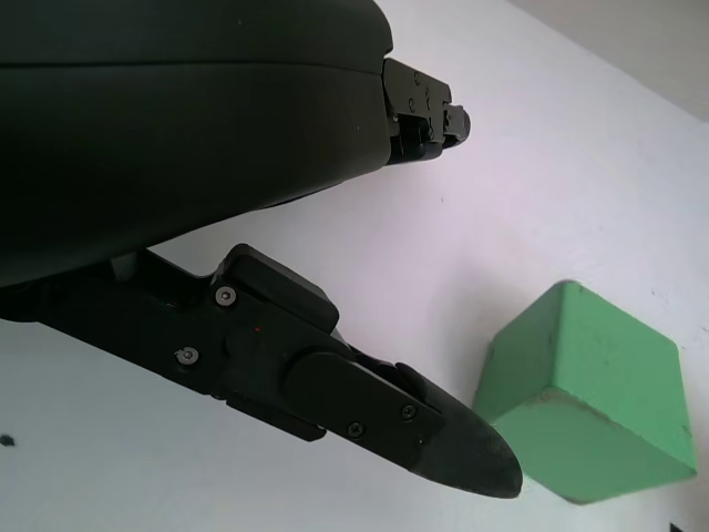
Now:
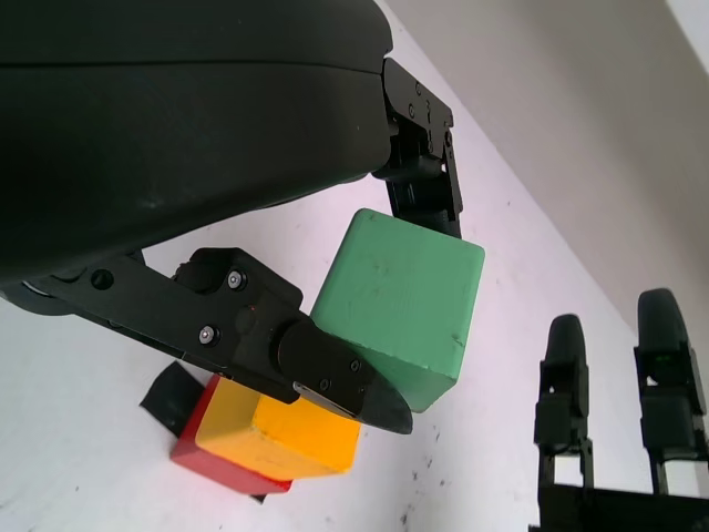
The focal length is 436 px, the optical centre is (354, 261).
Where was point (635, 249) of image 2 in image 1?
out of view
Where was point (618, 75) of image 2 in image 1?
out of view
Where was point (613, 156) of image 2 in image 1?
out of view
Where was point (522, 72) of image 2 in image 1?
out of view
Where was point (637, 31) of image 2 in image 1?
out of view
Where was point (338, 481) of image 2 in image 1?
out of view
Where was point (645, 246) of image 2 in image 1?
out of view
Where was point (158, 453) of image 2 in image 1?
out of view
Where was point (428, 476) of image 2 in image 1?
out of view
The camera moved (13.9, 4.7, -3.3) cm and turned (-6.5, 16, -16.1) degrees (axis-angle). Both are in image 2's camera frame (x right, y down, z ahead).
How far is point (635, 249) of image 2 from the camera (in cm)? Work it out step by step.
In image 1: out of view, so can't triangulate
Depth by eye ≈ 64.0 cm
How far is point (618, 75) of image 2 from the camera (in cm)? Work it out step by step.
In image 1: out of view, so can't triangulate
Depth by eye ≈ 51.0 cm
